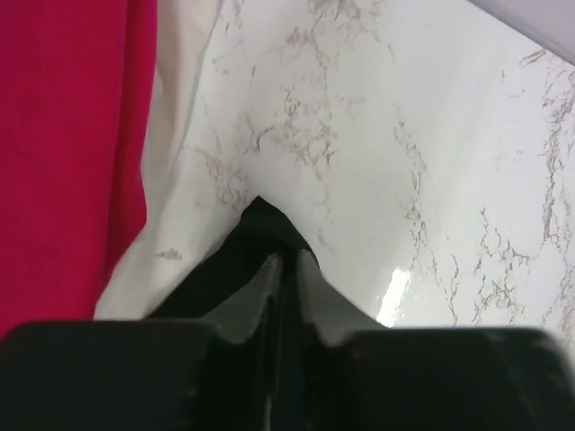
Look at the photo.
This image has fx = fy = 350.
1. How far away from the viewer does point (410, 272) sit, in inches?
About 7.9 inches.
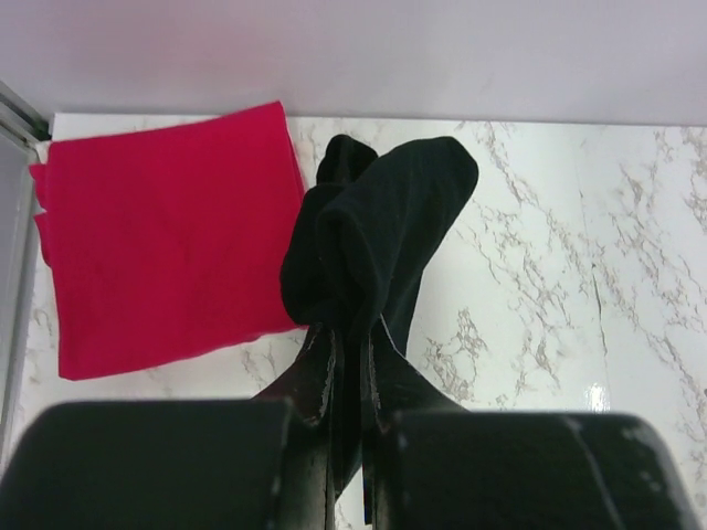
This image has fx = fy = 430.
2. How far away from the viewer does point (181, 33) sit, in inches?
About 14.0 inches.
